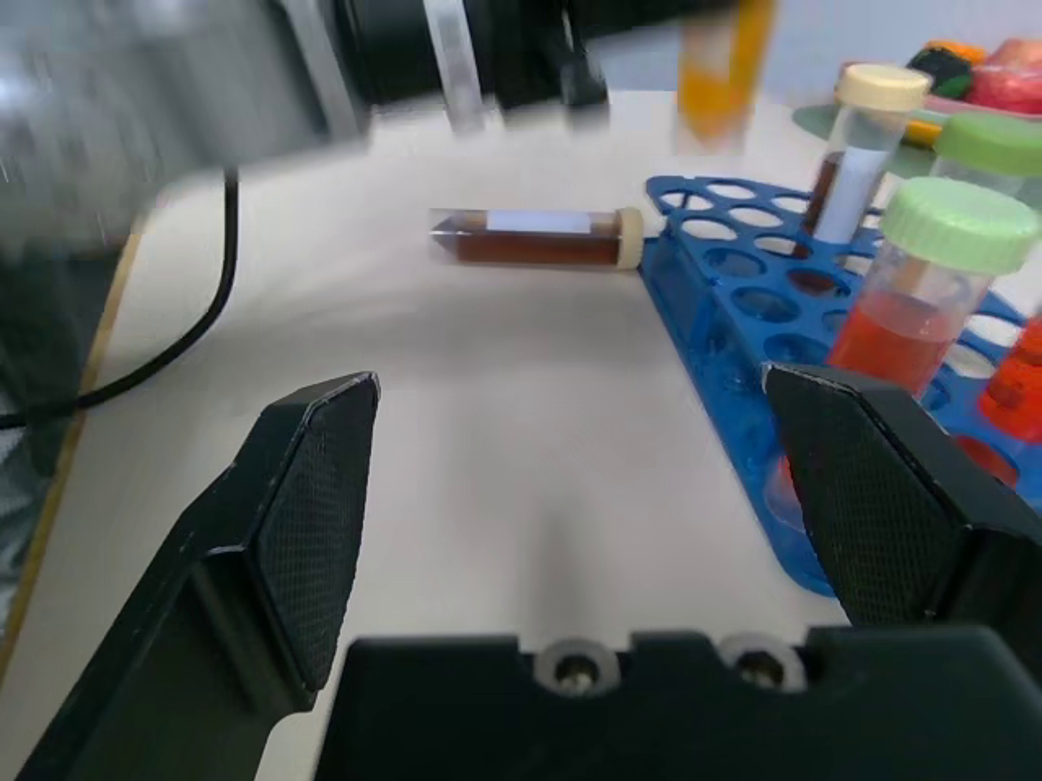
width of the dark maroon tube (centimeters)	2.8
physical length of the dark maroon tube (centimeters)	10.6
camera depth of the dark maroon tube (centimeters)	33.4
